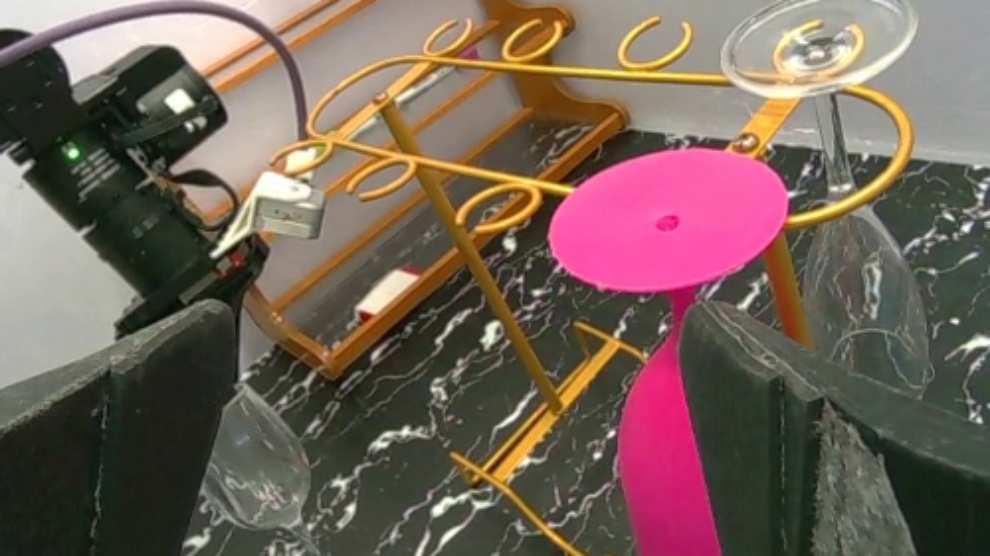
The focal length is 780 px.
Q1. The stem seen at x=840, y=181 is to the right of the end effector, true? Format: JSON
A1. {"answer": true}

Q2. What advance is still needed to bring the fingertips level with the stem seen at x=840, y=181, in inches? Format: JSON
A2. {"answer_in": 5.4}

